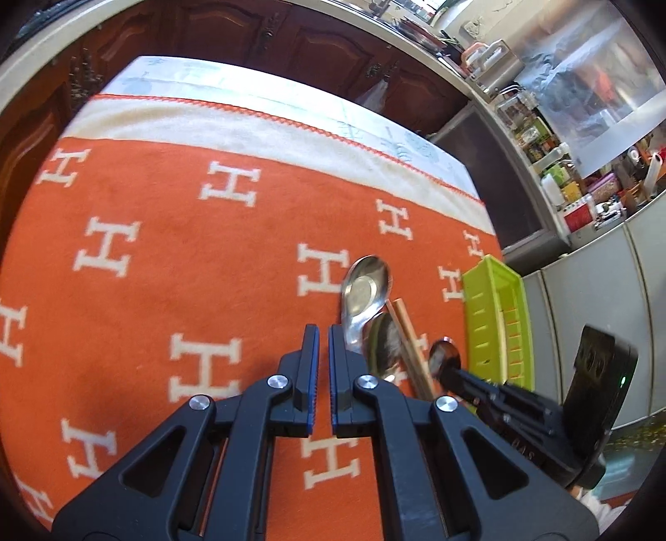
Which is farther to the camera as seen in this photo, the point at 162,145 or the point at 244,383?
the point at 162,145

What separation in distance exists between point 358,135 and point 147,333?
329 mm

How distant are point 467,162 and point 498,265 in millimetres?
696

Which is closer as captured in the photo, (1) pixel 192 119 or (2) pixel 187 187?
(2) pixel 187 187

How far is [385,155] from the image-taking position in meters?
0.32

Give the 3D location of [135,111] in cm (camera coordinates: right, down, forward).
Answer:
(-19.8, -15.6, 17.4)

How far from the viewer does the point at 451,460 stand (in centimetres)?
4.6

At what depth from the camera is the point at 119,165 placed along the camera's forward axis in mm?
153

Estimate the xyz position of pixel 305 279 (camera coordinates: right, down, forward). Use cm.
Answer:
(-1.6, 1.3, 19.7)

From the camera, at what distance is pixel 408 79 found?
70.1 cm

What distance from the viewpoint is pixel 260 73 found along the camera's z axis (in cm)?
29.4

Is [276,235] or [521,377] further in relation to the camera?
[521,377]

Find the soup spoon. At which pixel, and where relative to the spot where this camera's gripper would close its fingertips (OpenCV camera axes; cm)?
[364, 286], offset (3.2, -1.4, 8.1)

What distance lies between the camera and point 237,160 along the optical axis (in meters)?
0.21

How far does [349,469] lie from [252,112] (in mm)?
353

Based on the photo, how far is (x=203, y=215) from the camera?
0.580 ft

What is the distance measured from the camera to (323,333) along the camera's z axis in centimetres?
18.6

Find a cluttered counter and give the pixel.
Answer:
[583,178]

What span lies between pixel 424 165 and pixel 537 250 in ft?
1.76
